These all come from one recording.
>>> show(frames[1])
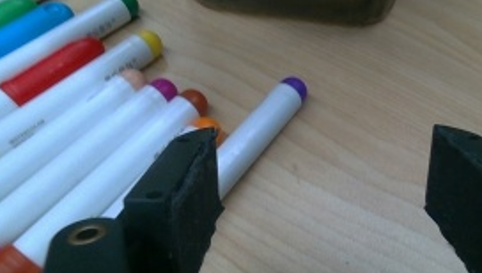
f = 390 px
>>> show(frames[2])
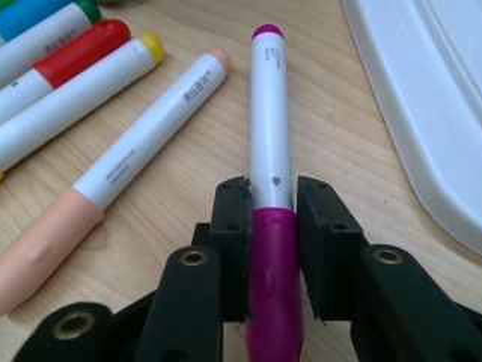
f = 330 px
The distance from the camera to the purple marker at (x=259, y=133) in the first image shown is 16.4 centimetres.
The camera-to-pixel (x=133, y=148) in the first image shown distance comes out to 16.0 centimetres.
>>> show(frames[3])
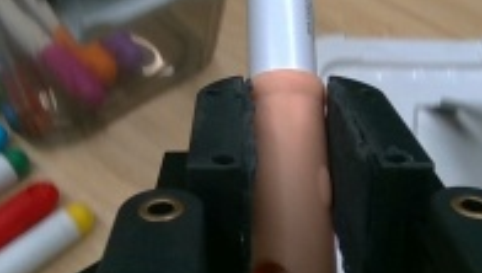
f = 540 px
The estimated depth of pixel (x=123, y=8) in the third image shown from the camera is 18.6 centimetres.
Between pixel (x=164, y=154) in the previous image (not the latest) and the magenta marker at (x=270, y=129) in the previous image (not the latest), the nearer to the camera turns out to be the magenta marker at (x=270, y=129) in the previous image (not the latest).
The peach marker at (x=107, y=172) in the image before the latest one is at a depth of 12.3 centimetres.
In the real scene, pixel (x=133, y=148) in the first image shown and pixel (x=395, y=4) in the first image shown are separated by 17.5 centimetres, point to point.
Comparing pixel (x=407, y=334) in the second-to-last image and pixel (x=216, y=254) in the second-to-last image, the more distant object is pixel (x=216, y=254) in the second-to-last image.
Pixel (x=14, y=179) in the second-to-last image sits 13.7 centimetres from the camera.
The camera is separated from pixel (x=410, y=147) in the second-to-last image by 13.1 centimetres.
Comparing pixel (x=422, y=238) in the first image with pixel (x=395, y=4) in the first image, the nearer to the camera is pixel (x=422, y=238) in the first image.
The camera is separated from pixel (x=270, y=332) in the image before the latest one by 8.0 centimetres.
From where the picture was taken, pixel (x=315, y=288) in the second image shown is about 7.7 centimetres away.
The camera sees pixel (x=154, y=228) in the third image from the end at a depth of 7.0 centimetres.
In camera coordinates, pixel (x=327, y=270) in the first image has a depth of 14.1 centimetres.
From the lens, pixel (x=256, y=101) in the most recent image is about 9.8 centimetres away.
